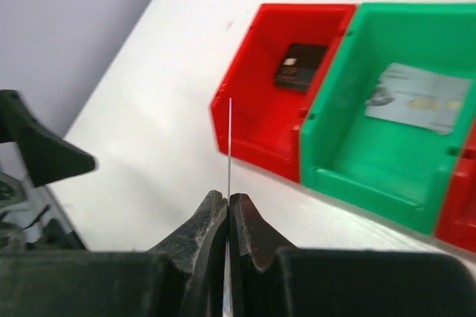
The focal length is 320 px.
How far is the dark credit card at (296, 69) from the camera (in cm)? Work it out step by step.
Physical size ≈ 5.7 cm
Opposite edges: (288, 88), (309, 45)
Apparent size = sqrt((309 - 288)^2 + (88 - 45)^2) = 48 px
Distance from the camera = focal length * physical size / apparent size = 320 * 5.7 / 48 = 38.0 cm
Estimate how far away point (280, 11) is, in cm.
35.6
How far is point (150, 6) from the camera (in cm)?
67.3
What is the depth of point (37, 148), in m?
0.293
